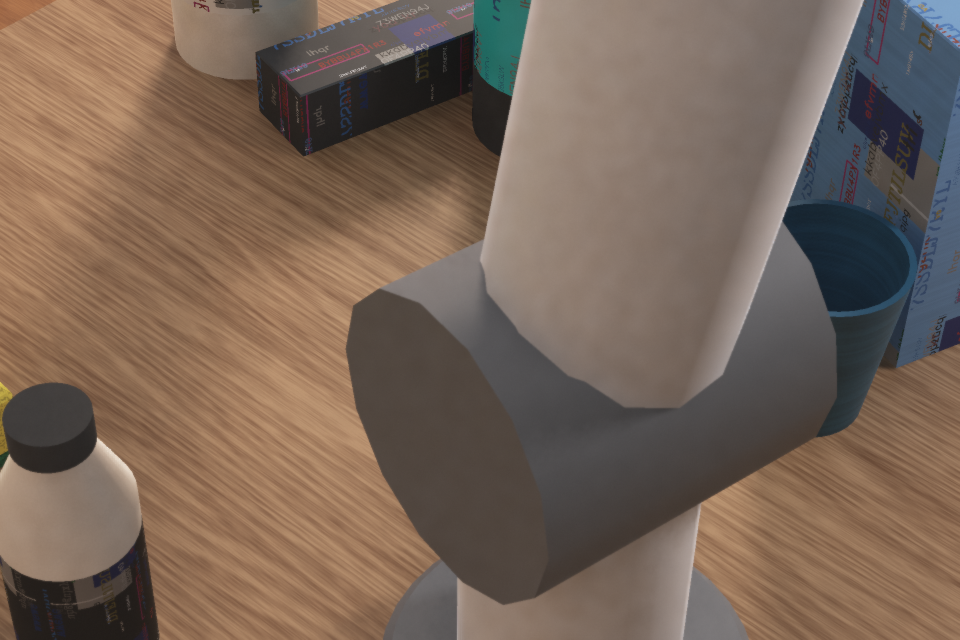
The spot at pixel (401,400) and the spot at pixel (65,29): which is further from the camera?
My answer is the spot at pixel (65,29).
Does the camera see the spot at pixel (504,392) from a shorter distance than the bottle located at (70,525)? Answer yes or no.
Yes.
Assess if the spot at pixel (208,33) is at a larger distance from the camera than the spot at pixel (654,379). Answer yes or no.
Yes.
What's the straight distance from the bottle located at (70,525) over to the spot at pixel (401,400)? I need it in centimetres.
I'd say 13.9 centimeters.
